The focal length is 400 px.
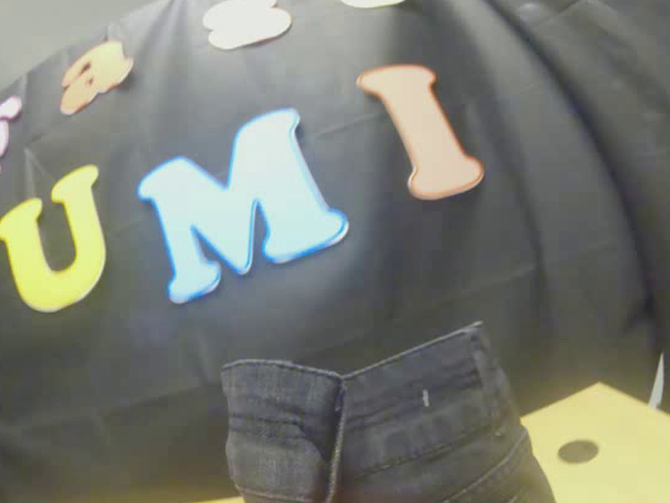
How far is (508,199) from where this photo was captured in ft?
2.391

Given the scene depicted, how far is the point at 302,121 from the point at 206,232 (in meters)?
0.298

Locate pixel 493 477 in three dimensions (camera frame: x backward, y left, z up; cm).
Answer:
(-12.0, -6.7, -9.5)

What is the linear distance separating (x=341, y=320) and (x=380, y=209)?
227 mm

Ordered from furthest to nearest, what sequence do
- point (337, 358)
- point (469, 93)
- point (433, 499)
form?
point (469, 93)
point (337, 358)
point (433, 499)

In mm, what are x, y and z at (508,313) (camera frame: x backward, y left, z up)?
(-696, -337, -119)

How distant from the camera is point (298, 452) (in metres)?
0.105

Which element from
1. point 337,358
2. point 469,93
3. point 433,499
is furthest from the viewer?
point 469,93

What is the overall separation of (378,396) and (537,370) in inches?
27.98

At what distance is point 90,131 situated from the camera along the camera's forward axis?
0.776 metres

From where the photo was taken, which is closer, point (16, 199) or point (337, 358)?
point (337, 358)

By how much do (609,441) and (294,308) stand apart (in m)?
0.539

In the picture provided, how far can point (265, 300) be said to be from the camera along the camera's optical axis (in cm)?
65.7

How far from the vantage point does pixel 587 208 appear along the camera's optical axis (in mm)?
702

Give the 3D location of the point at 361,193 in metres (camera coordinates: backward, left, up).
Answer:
(-0.677, -0.048, 0.116)

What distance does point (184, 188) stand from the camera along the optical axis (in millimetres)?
713

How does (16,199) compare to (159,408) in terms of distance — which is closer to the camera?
(159,408)

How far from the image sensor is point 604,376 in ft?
2.158

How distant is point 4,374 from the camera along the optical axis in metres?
0.703

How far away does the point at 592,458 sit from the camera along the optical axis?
12.93 inches

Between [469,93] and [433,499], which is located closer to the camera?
[433,499]

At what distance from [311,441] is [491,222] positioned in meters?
0.699

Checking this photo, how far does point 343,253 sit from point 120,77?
768 mm
